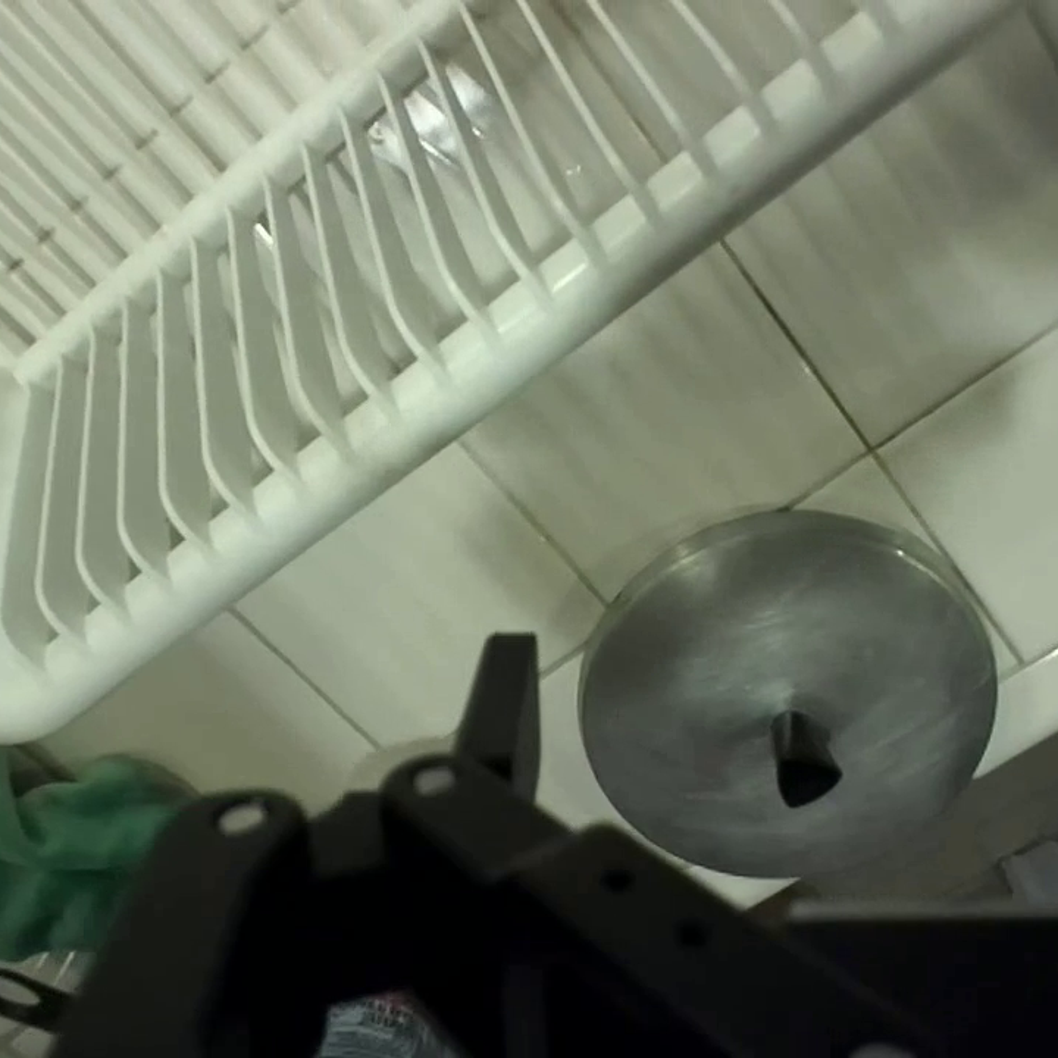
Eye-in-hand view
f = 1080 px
Input: How wide is the lid at [764, 648], so I know how far to open the claw? (Unit: inches) Just the number.
Output: 5.9
Input: distance from camera to the white dish rack at [485, 369]? (Unit: inches) Just the number.
Output: 9.8
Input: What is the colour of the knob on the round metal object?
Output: The knob is black.
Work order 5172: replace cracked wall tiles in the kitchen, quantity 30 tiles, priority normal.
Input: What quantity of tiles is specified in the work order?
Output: The work order specifies 30 tiles.
Input: distance from camera to the lid at [764, 648]? (Unit: inches) Just the number.
Output: 14.9
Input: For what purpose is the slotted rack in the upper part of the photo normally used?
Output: Holding dishes while they drain and dry.
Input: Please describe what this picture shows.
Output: A dark gripper reaches over a pale tiled surface on which a slotted rack and a round metal lid with a knob can be seen, with some crumpled cloth-like material at the left edge.
